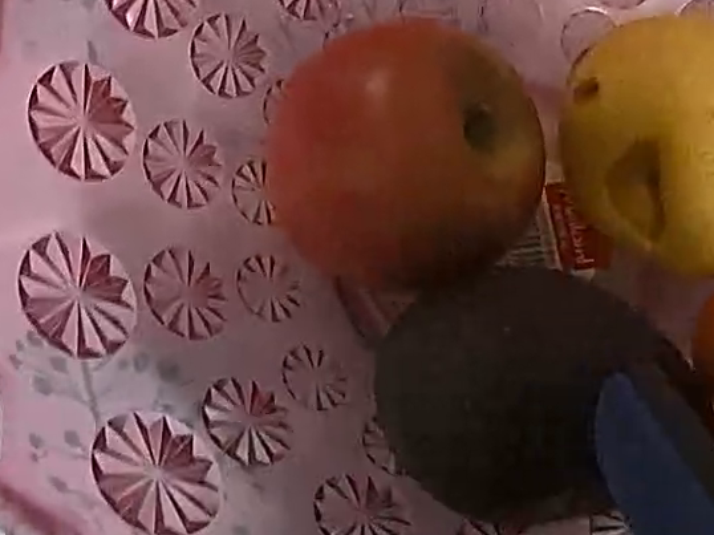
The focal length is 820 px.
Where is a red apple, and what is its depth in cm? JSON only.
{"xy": [406, 136], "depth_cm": 17.3}
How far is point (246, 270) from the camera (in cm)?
20.6
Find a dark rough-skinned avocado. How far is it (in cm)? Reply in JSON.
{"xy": [487, 381], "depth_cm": 14.9}
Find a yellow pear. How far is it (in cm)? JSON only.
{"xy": [693, 154], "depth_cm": 16.7}
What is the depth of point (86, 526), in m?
0.134
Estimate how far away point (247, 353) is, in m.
0.192
